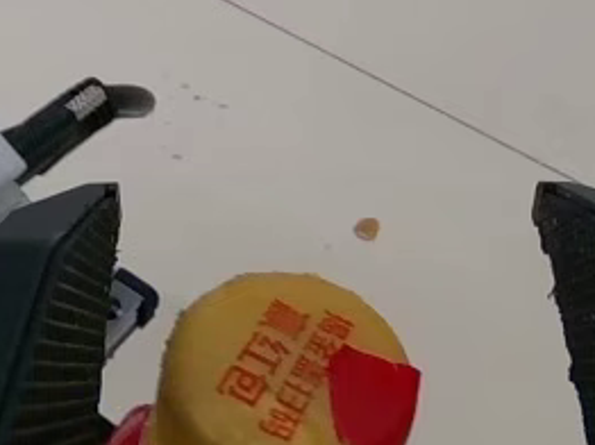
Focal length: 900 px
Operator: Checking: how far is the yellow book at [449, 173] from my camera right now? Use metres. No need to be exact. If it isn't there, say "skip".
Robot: skip
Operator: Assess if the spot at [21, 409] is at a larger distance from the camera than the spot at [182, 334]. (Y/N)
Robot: N
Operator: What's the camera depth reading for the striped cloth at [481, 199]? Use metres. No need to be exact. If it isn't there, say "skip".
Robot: skip
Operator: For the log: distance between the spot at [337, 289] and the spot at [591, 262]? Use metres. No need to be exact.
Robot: 0.03 meters
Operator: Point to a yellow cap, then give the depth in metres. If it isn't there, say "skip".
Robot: [278, 416], 0.09 meters
